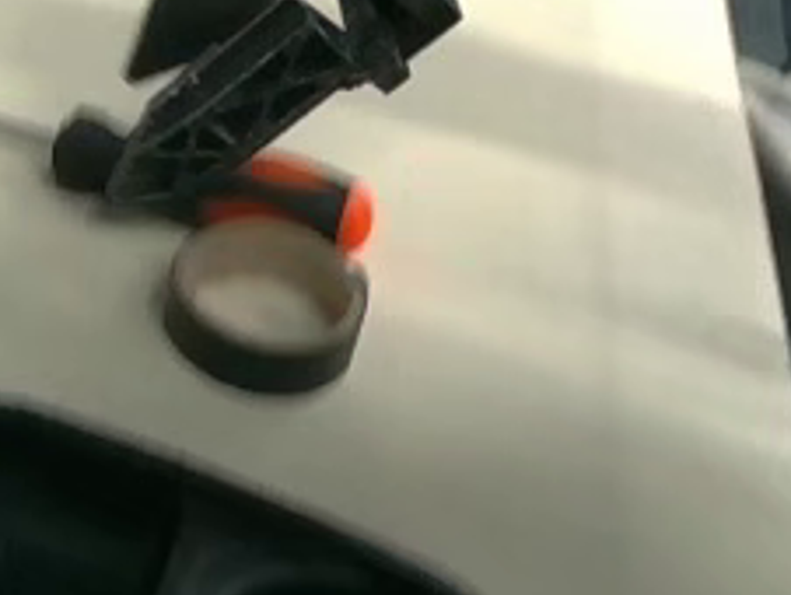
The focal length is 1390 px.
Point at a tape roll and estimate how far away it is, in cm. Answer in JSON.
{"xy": [264, 302], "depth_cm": 36.2}
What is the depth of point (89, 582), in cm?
27.0
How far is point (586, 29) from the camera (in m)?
0.546
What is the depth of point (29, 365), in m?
0.334
